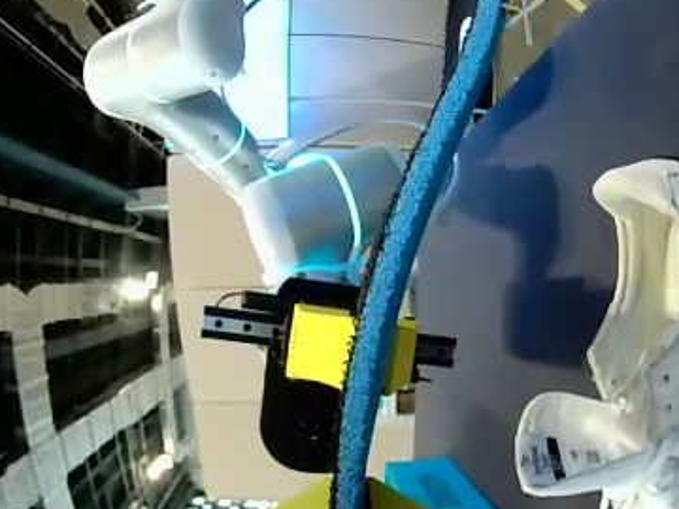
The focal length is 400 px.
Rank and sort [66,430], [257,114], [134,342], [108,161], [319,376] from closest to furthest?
1. [319,376]
2. [257,114]
3. [66,430]
4. [108,161]
5. [134,342]

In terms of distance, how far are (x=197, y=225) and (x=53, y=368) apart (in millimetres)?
4300

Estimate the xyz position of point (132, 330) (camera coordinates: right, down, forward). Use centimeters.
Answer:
(-383.8, 126.8, 659.2)

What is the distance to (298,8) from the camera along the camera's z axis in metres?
2.23

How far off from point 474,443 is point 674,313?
506 millimetres

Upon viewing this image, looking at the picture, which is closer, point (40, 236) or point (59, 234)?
point (40, 236)

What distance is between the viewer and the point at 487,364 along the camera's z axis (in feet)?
1.95

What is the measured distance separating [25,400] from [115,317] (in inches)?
98.56

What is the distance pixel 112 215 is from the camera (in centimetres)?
615.7

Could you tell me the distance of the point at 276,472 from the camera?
248.7 centimetres

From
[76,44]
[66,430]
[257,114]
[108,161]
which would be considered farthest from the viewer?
[108,161]

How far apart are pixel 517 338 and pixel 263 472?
8.375 ft

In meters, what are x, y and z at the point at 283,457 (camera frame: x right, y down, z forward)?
(-0.034, 0.118, 0.211)

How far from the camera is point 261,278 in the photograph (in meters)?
2.32

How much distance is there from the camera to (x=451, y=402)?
748 millimetres

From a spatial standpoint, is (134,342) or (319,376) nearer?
(319,376)

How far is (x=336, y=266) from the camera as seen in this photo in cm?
38.8

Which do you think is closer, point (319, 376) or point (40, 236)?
point (319, 376)

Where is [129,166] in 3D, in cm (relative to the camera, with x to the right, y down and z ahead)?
(-360.1, -165.6, 614.3)

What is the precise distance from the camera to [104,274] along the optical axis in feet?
19.35

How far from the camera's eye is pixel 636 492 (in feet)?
0.49

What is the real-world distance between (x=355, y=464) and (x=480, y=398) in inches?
24.07

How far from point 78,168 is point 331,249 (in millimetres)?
5599
